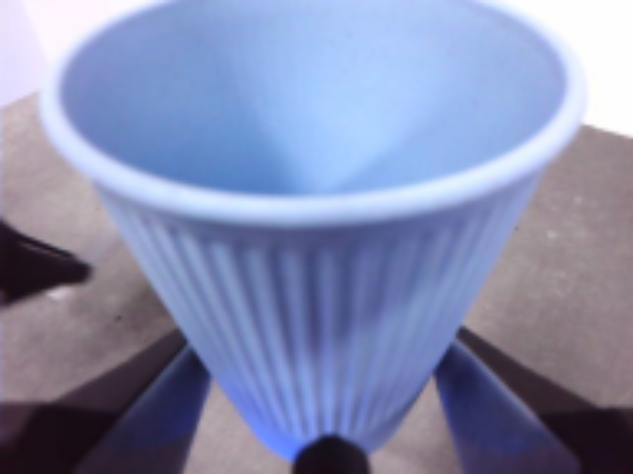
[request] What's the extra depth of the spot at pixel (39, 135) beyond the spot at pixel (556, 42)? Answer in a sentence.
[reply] The spot at pixel (39, 135) is farther from the camera than the spot at pixel (556, 42) by 24.4 inches.
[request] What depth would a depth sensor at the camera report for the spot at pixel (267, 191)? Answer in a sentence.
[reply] The distance from the camera to the spot at pixel (267, 191) is 4.9 inches.
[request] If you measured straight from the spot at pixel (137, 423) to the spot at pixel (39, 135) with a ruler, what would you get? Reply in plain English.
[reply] Straight-line distance, the spot at pixel (137, 423) to the spot at pixel (39, 135): 30.5 inches.
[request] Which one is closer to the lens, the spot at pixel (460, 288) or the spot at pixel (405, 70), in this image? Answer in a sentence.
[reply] Comparing the spot at pixel (460, 288) and the spot at pixel (405, 70), the smaller distance from the camera belongs to the spot at pixel (460, 288).
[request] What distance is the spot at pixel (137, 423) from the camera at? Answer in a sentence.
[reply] Seen from the camera, the spot at pixel (137, 423) lies at a depth of 2.2 inches.
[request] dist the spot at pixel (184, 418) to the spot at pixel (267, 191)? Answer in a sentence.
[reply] Measured in 3D, the distance from the spot at pixel (184, 418) to the spot at pixel (267, 191) is 3.1 inches.
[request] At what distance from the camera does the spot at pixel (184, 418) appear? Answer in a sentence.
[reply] The scene depth at the spot at pixel (184, 418) is 2.2 inches.
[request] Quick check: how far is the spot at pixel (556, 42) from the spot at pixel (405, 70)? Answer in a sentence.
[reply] As the crow flies, the spot at pixel (556, 42) to the spot at pixel (405, 70) is 1.5 inches.
